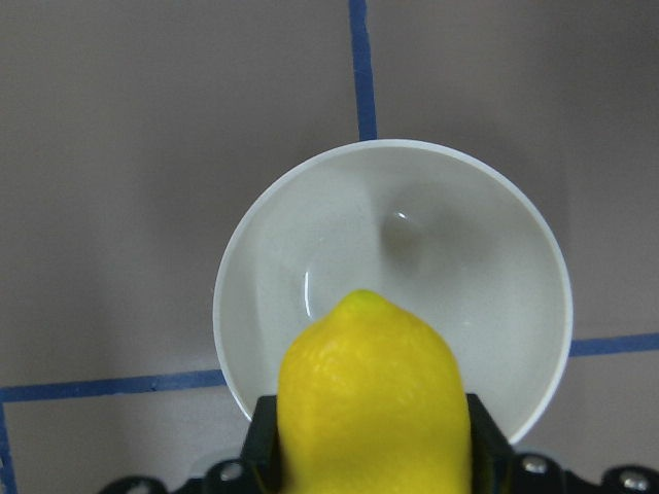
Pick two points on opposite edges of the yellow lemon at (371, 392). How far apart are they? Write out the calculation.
Physical span ≈ 5.3 cm
Edges: (278, 392), (463, 392)
Span in pixels = 463 - 278 = 185 px
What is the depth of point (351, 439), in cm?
12.2
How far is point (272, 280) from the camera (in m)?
0.234
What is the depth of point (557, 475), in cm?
10.6
